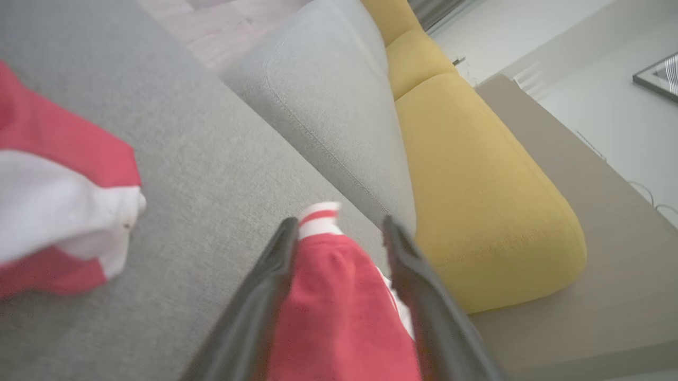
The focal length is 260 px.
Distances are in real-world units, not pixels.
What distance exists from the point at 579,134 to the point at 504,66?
58.5cm

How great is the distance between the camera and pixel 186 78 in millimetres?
227

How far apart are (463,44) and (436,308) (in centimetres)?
260.1

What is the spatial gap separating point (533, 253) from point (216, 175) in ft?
2.194

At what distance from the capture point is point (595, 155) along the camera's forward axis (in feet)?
2.786

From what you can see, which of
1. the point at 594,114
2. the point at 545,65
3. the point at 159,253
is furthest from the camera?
the point at 545,65

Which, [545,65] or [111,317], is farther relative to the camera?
[545,65]

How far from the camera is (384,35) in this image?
2.297 metres

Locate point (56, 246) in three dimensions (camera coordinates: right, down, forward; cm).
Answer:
(-9.5, 1.5, 8.2)

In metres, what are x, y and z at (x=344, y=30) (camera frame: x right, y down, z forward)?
(0.018, -0.624, 0.928)

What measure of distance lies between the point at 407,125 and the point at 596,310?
0.903 m

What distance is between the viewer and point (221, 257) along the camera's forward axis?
17.2 cm

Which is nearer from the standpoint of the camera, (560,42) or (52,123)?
(52,123)

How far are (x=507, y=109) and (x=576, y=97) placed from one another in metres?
0.482

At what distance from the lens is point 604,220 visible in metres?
0.722

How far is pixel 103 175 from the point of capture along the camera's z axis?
11.0 centimetres

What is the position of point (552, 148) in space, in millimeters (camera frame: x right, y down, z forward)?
(828, -209, 982)

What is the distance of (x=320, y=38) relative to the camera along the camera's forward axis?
26.63 inches

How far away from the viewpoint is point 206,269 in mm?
160

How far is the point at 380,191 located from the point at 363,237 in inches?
9.40

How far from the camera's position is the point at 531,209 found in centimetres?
58.6

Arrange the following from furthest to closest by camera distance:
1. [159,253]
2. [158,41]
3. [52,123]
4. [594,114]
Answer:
[594,114], [158,41], [159,253], [52,123]

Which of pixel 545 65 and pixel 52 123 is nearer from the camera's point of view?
pixel 52 123
